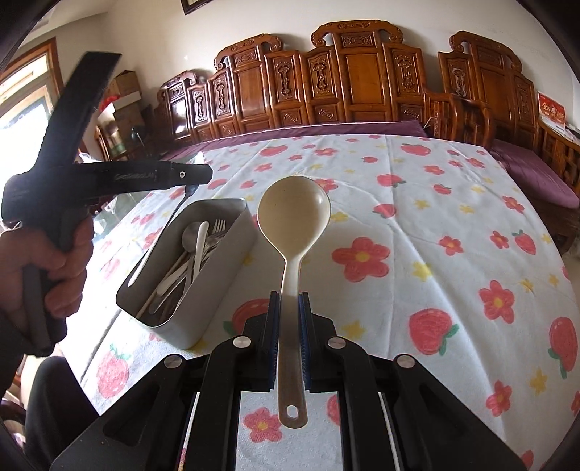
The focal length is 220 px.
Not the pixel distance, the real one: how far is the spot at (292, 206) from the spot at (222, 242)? The spot at (222, 242) lies at a distance from the spot at (292, 206) of about 4 in.
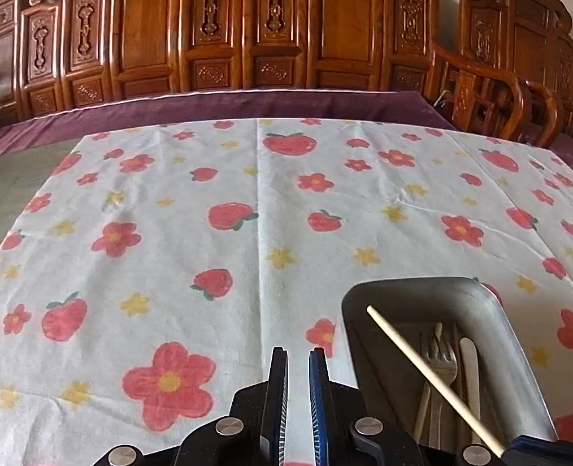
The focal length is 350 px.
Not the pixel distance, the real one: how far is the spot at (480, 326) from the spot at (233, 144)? The spot at (233, 144) lies at a distance from the spot at (480, 326) of about 16 in.
